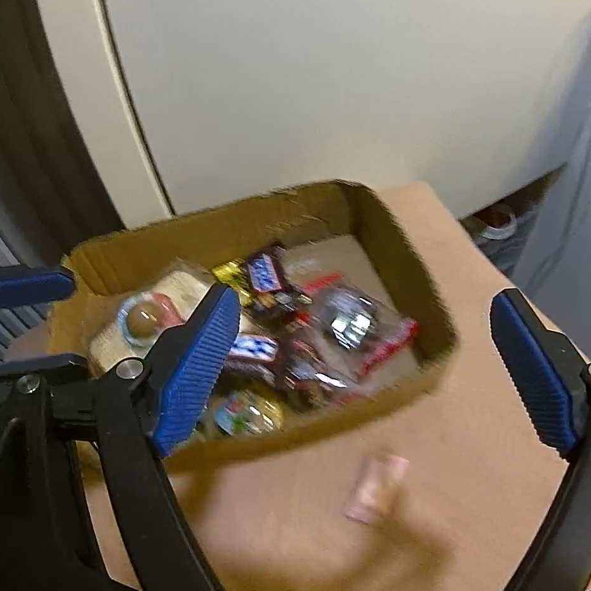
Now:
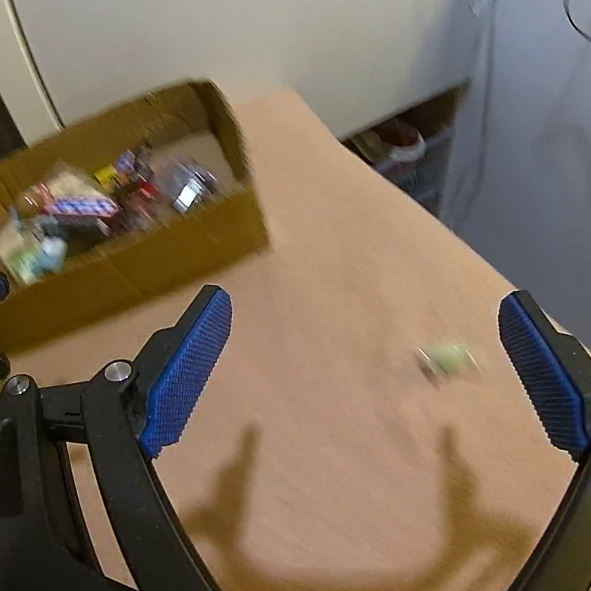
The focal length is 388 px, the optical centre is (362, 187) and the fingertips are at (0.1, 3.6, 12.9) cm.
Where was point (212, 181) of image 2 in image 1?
[378, 313]
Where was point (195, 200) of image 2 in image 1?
[364, 337]
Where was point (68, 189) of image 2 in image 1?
[190, 297]
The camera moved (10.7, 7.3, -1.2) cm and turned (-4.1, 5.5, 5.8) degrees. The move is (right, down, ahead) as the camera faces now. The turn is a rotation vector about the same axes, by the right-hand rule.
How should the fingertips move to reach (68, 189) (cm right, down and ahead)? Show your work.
Same point in image 1: (190, 297)
Lens distortion: too large to triangulate
Depth by eye ~ 24.6 cm
Right of the camera ~ -23.7 cm
Down from the camera ~ 0.2 cm
From the fingertips = (right, down, depth) - fingertips = (-23.7, 0.2, 24.6) - (0.1, 3.6, 12.9) = (-23.8, -3.4, 11.7) cm
Between the fingers? no
